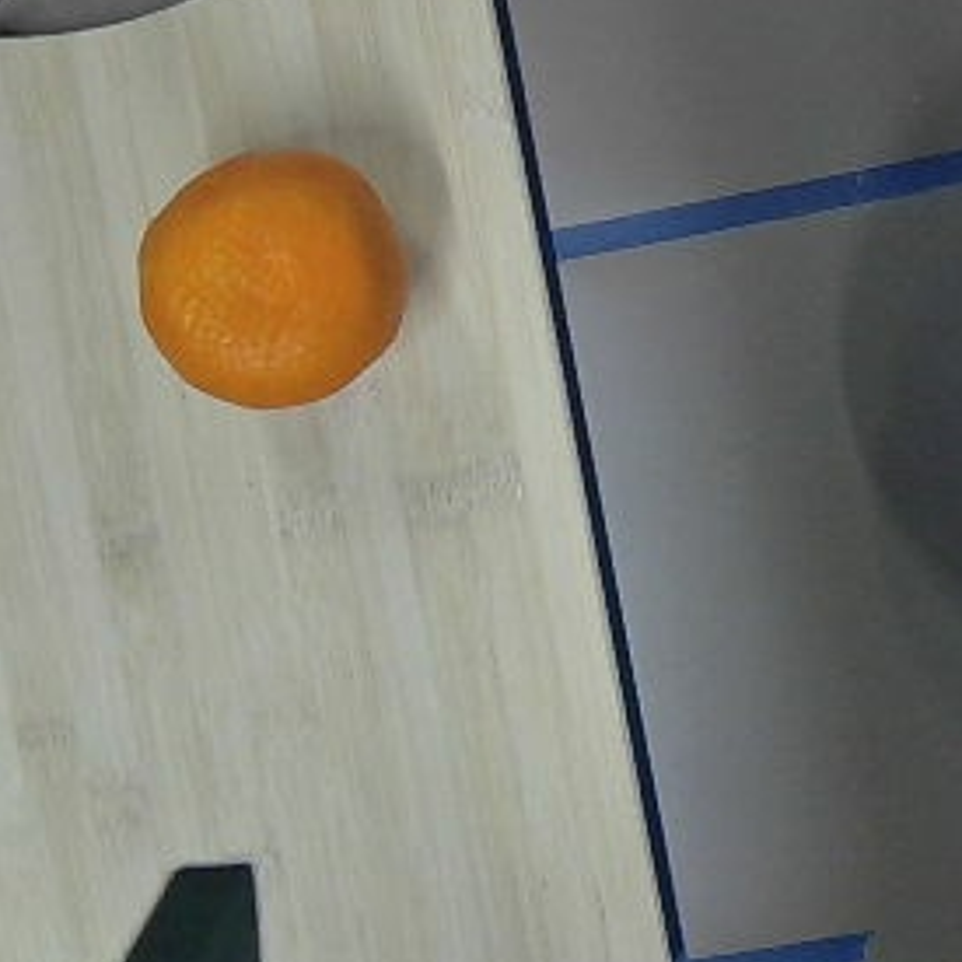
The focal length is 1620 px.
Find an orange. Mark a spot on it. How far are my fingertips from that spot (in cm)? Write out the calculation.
Where the fingertips would meet: at (740, 903), depth ≈ 16.0 cm
Orange: at (274, 281), depth ≈ 42.2 cm
Ahead = object depth - fingertip depth = 42.2 - 16.0 = 26.2 cm
Right of the fingertips ≈ -10.1 cm
Down from the fingertips ≈ -6.8 cm
Straight-line distance = √(ahead² + right² + down²) = √(26.2² + (-10.1)² + (-6.8)²) = 28.9 cm
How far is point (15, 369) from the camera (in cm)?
50.0
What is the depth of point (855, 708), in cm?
51.1
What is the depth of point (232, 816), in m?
0.510
